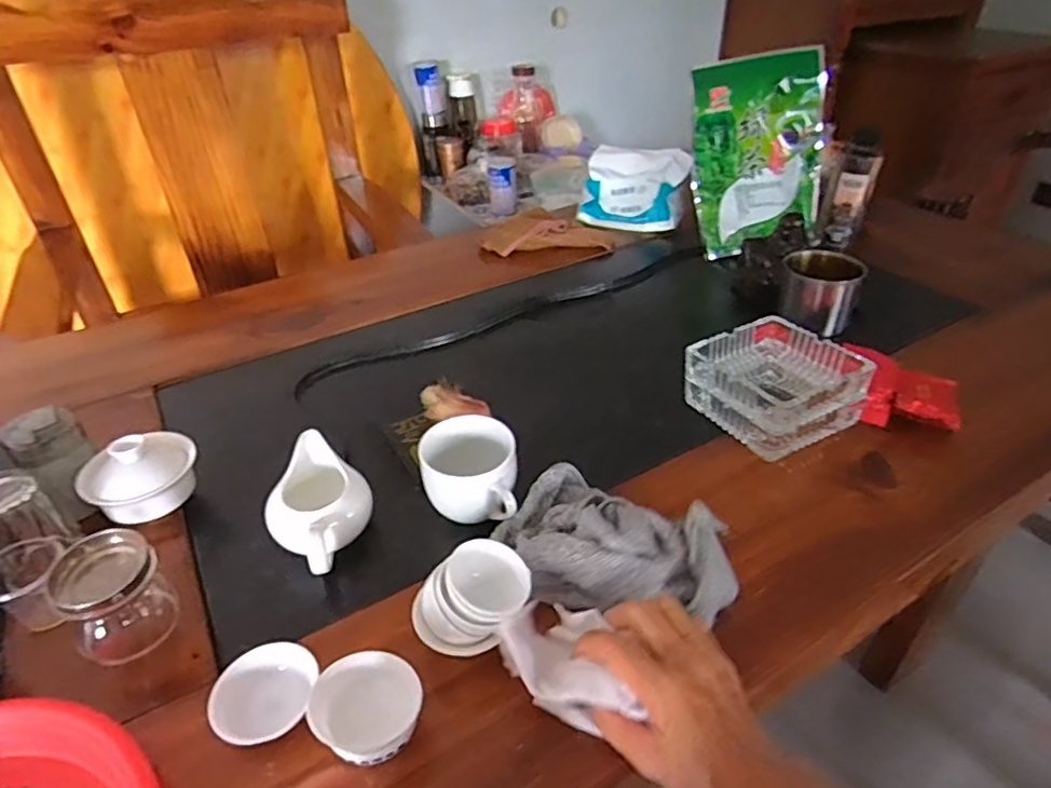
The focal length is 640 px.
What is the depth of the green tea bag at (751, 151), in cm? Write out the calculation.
Edges: (738, 57), (738, 255)
Real size ≈ 27.0 cm
Apparent size = 255 - 57 = 198 px
Depth = focal length · real size / apparent size = 640 · 27.0 / 198 = 87.3 cm
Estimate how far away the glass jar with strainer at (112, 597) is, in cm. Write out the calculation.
Edges: (83, 537), (143, 656)
Real size ≈ 9.1 cm
Apparent size = √((143 - 83)² + (656 - 537)²) = 133 px
Depth = focal length · real size / apparent size = 640 · 9.1 / 133 = 43.8 cm
